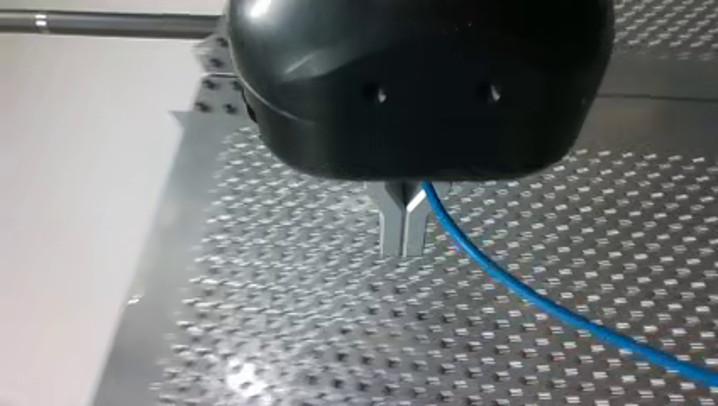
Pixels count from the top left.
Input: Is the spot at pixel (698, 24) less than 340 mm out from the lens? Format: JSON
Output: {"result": false}
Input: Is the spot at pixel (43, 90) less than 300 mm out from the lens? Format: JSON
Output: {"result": false}
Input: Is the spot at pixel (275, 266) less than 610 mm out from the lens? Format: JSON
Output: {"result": true}
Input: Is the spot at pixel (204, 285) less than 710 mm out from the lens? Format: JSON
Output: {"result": true}
